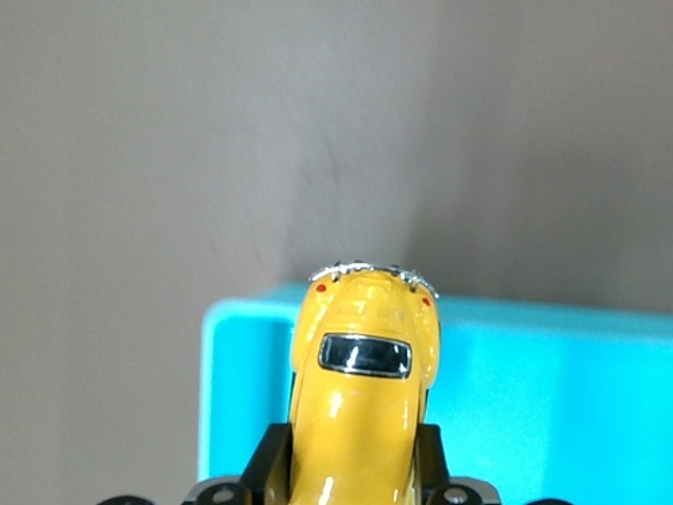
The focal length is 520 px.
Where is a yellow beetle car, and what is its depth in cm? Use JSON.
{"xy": [367, 329], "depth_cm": 15.9}
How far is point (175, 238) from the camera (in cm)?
33.0
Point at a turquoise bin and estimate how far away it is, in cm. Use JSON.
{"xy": [664, 422], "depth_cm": 34.3}
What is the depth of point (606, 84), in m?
0.31
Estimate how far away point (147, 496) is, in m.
0.36
